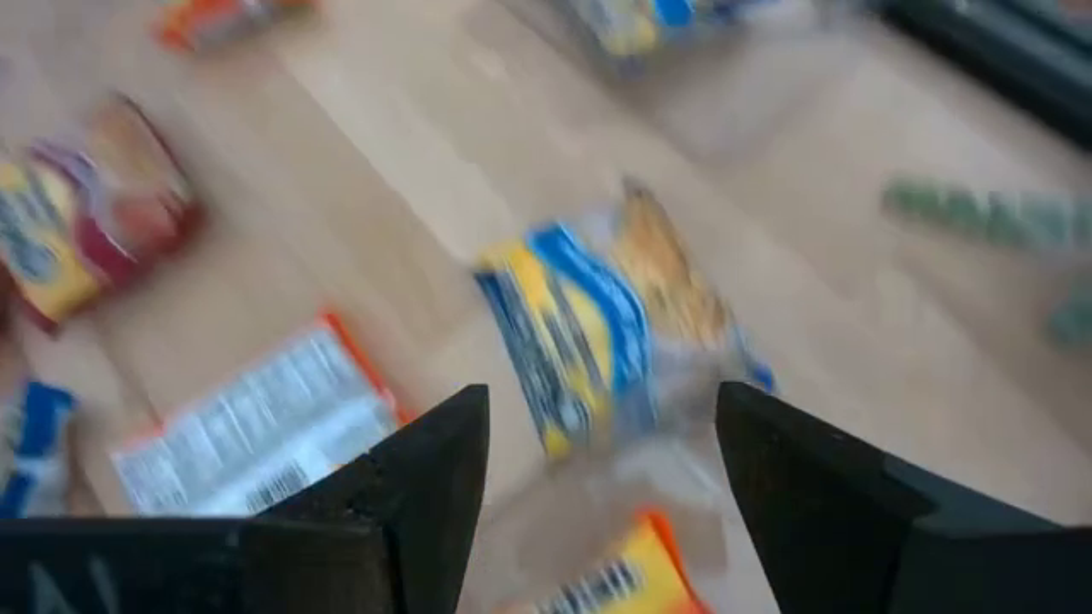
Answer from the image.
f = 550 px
Q: What's the actual width across the packet located at (623, 338)?
A: About 0.101 m.
Q: Quick one: depth of the packet located at (623, 338)?
A: About 0.262 m.
